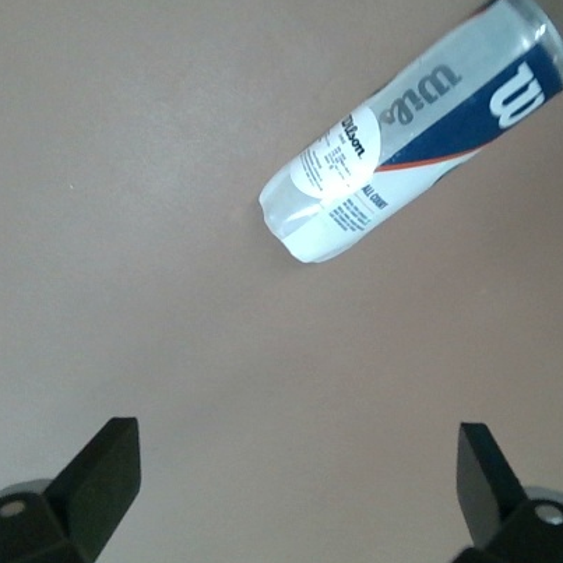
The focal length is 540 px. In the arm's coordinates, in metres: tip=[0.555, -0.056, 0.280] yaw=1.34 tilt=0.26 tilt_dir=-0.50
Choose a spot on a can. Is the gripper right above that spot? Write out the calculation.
Can: at (502, 64)
Going straight down, the gripper lands at: (339, 236)
Error right in the picture ≈ 0.098 m
Error up in the picture ≈ 0.109 m
Picture right, in the arm's axes = (cos(yaw), sin(yaw)) = (cos(1.34), sin(1.34)) = (0.229, 0.973)
Picture up, in the arm's axes = (-sin(yaw), cos(yaw)) = (-0.973, 0.229)
Move = error right × picture right + error up × picture up = 0.098 × (0.229, 0.973) + 0.109 × (-0.973, 0.229) = (-0.084, 0.120) m
Goal = tip + move = (0.555, -0.056) + (-0.084, 0.120) = (0.471, 0.064) m
Distance to move = √((-0.084)² + 0.120²) = 0.146 m
Lined up (within 0.02 m)? 0.146 ≥ 0.02, so no
